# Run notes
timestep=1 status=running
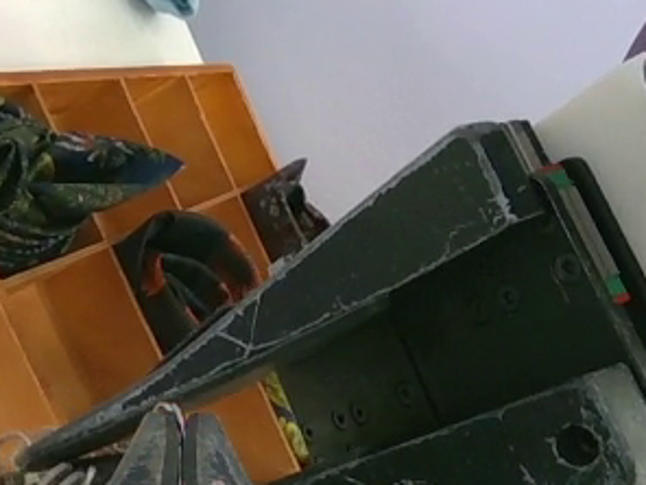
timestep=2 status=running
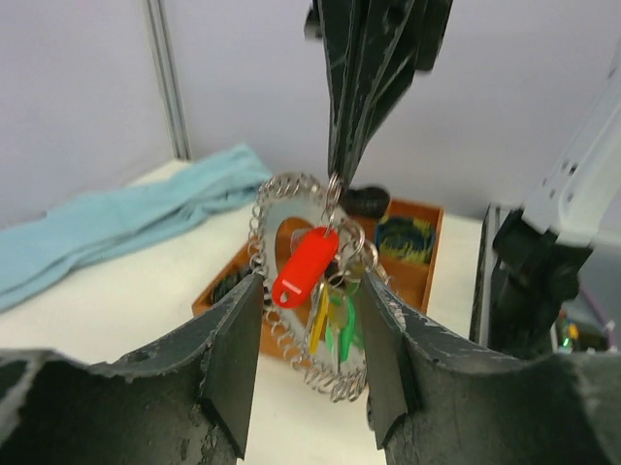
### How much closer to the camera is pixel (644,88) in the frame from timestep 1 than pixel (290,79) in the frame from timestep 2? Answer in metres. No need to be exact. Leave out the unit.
0.59

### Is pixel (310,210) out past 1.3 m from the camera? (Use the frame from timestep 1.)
No

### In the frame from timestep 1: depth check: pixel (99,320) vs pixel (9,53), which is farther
pixel (9,53)

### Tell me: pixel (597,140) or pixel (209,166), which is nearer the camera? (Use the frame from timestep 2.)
pixel (597,140)

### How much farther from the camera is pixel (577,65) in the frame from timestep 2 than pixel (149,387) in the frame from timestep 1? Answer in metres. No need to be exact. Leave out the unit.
0.39

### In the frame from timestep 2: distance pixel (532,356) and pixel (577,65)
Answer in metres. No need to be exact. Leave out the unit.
0.45

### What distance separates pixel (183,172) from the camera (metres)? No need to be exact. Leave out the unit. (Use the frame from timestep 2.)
0.71

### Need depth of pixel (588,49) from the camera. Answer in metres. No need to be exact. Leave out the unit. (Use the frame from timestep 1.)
0.68

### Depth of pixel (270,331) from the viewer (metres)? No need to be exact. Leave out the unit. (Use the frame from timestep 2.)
0.41

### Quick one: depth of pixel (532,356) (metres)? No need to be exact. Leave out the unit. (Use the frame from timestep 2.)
0.43

